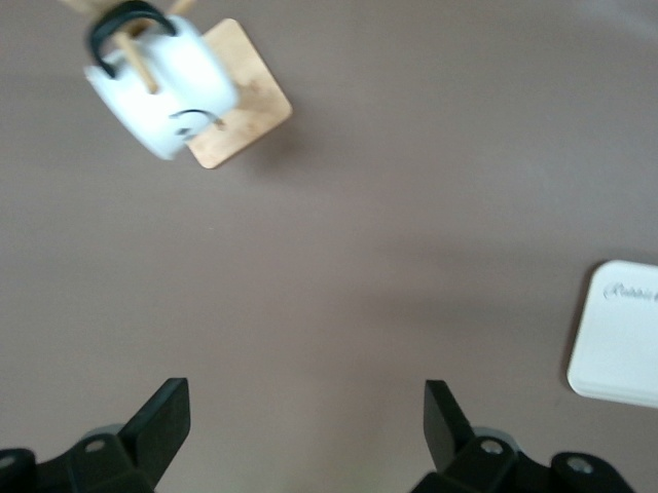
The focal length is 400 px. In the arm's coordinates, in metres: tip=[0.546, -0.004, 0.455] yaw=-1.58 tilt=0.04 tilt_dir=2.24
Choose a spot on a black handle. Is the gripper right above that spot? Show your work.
Black handle: pixel (117, 15)
Where the gripper would land: (335, 256)
Offset right in the image ≈ -0.144 m
Offset up in the image ≈ 0.217 m
Image right, in the arm's axes = (cos(yaw), sin(yaw)) = (cos(-1.58), sin(-1.58)) = (-0.009, -1.000)
Image up, in the arm's axes = (-sin(yaw), cos(yaw)) = (1.000, -0.009)
Move = offset right × image right + offset up × image up = -0.144 × (-0.009, -1.000) + 0.217 × (1.000, -0.009) = (0.218, 0.142) m
Goal = tip + move = (0.546, -0.004) + (0.218, 0.142) = (0.764, 0.138) m
Length of the move = √(0.218² + 0.142²) = 0.260 m
Lined up (within 0.02 m)? 0.260 ≥ 0.02, so no
